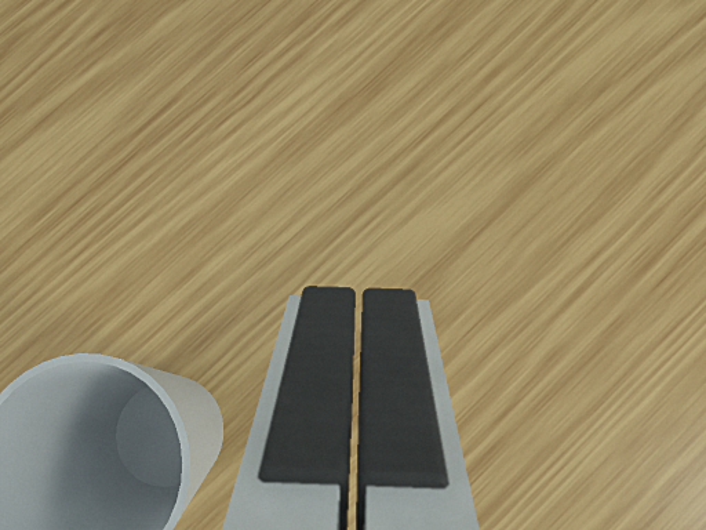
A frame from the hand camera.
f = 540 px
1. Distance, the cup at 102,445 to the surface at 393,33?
27.4 cm
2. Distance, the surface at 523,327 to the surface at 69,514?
23.0 cm
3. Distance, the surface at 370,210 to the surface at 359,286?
4.3 cm
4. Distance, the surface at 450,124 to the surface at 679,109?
12.7 cm
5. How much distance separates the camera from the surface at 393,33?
31.3 cm
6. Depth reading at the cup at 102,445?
27.0 cm
